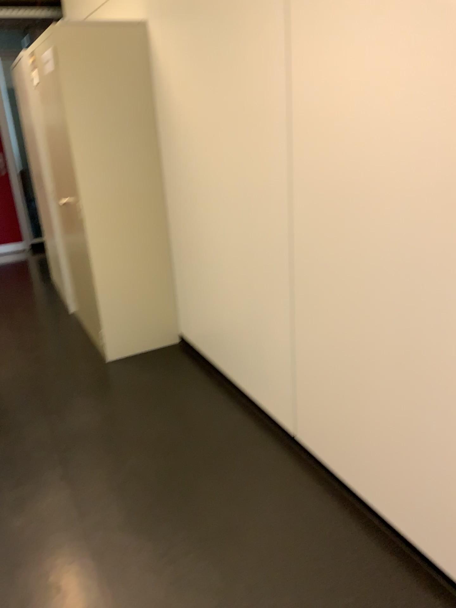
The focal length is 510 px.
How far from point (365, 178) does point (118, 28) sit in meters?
1.87

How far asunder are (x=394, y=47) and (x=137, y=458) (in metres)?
1.86

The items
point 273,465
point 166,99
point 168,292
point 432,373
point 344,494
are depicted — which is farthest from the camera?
point 168,292

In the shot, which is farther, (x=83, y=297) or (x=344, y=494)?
(x=83, y=297)

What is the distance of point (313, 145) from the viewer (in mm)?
1696

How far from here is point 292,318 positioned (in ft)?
6.78

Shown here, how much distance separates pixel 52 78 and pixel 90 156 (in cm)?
57

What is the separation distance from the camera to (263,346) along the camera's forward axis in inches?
93.0

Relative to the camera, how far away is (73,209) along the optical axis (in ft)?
10.7

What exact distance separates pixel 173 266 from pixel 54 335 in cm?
110

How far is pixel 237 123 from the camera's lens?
2115 mm

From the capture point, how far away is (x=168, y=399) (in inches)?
107

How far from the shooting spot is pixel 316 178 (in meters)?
1.73

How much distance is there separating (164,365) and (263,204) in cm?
140

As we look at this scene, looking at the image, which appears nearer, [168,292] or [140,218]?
[140,218]

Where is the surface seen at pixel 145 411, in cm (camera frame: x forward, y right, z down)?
(262, -42, 59)

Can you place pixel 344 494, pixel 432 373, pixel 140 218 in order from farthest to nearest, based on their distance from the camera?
pixel 140 218 > pixel 344 494 > pixel 432 373

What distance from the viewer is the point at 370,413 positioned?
1.73m

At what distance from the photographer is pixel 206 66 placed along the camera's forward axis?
2268mm

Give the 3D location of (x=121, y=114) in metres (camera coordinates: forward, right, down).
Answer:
(2.82, -0.59, -1.02)

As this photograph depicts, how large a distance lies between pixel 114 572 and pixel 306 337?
107 cm

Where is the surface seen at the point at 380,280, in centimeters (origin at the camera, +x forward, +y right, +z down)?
(155, 47, -5)

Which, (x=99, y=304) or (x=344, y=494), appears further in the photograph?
(x=99, y=304)
